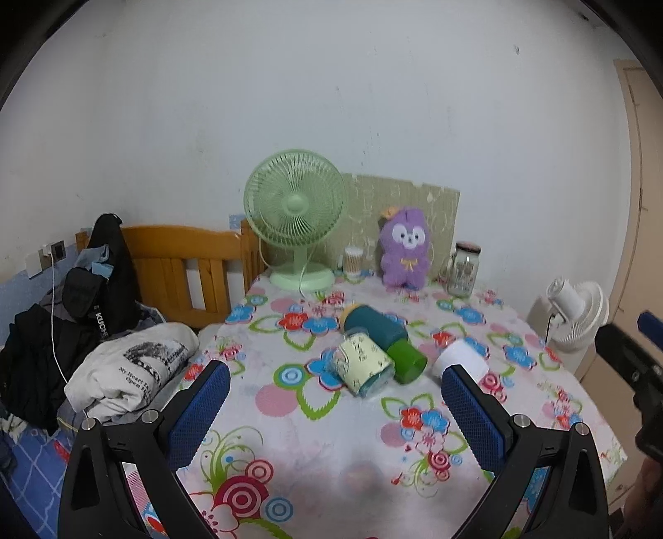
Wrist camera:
Is the point at (434, 445) or the point at (402, 134) the nearer one? Answer in a sentence. -> The point at (434, 445) is nearer.
Tell me the distance from the camera to the point at (512, 167). Answer in a sentence. -> It's roughly 59.9 cm from the lens.
Less than 10 cm between the lens and the point at (218, 428)? Answer yes or no. -> no
I need to know: is the point at (472, 102) over 30 cm from the camera? Answer yes or no. -> yes
Give me the depth of the point at (233, 255). Answer in a sentence. -> I'd say 72.2 cm.
What's the z-distance of the point at (459, 220) from the camera? Answer in a sentence. -> The camera is 69.2 cm from the point at (459, 220).
Distance, the point at (218, 428) to the point at (472, 102)? Tell me briefly. -> Looks like 95.7 cm.
